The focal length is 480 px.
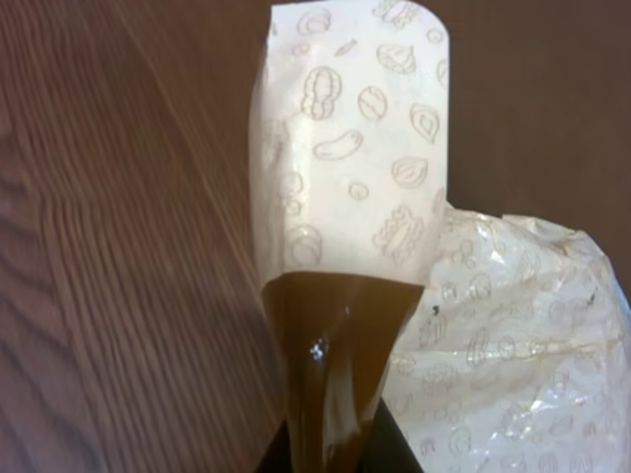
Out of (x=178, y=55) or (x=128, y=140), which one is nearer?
(x=128, y=140)

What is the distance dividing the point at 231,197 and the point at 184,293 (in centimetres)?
6.9

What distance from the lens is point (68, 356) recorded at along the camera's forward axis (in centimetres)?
22.9

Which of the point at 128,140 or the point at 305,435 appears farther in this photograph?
the point at 128,140

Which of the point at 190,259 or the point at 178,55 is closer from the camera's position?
the point at 190,259

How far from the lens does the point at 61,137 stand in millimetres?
288

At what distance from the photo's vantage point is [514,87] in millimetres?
287

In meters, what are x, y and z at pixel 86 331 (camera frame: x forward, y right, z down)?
(0.237, -0.109, 0.046)

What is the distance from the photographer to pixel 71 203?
0.269m

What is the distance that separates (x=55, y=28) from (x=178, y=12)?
0.087 metres

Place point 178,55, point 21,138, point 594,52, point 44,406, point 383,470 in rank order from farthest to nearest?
point 178,55 → point 21,138 → point 594,52 → point 44,406 → point 383,470

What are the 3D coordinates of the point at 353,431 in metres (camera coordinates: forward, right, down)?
(0.070, 0.006, 0.029)

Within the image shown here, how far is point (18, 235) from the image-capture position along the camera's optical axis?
0.252 m

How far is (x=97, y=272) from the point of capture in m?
0.253

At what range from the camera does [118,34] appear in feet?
1.120

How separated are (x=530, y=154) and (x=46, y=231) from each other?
0.279m

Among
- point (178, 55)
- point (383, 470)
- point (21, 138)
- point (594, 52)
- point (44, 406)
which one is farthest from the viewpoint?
point (178, 55)

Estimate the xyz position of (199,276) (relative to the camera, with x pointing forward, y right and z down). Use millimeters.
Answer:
(266, -63, 22)

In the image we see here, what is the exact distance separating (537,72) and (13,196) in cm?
29.9

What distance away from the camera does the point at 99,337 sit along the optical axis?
0.238 metres

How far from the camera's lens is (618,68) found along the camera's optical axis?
22.9cm

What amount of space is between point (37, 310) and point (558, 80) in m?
0.298

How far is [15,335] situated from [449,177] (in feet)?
0.936
